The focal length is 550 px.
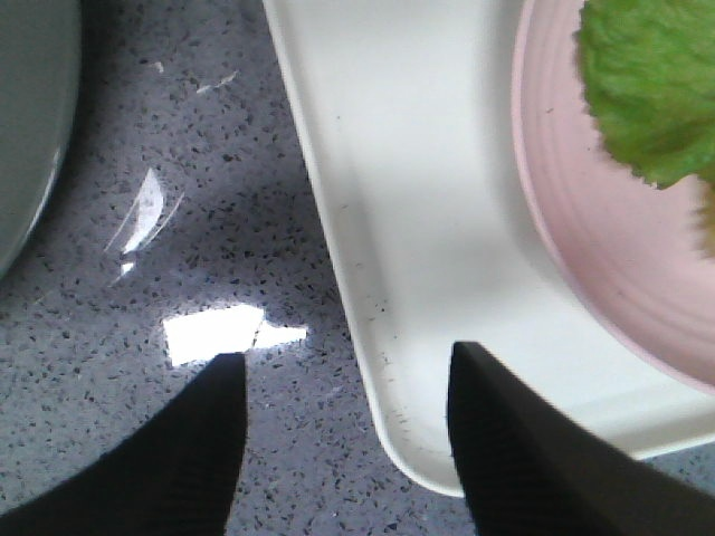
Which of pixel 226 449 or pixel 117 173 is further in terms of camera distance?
pixel 117 173

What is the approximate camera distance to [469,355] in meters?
0.109

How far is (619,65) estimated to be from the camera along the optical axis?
174 millimetres

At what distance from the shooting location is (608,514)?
2.40 inches

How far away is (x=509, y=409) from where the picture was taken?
3.48 inches

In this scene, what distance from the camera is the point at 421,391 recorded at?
0.635ft

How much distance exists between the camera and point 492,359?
4.24 inches

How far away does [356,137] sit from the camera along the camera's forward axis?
187 millimetres

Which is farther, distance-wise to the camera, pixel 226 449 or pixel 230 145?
pixel 230 145

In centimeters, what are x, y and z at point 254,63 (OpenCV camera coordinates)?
(-3.0, -6.2, 18.6)

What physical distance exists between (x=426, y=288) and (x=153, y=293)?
0.313 ft

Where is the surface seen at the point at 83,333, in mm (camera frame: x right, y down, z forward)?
(-92, 31, 196)

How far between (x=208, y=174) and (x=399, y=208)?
6.7 cm

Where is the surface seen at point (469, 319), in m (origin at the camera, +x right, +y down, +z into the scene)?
(0.044, 0.026, 0.191)

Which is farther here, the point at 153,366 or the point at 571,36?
the point at 153,366

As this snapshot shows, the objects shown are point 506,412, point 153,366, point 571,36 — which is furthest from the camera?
point 153,366

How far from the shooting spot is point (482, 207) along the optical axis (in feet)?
0.615

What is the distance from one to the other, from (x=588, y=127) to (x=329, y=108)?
0.085 m

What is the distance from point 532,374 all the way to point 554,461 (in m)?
0.125

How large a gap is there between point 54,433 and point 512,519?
17.6 centimetres

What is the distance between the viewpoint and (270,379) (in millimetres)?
196

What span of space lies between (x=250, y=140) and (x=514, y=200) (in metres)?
0.092

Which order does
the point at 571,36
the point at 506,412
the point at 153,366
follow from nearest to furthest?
the point at 506,412 → the point at 571,36 → the point at 153,366
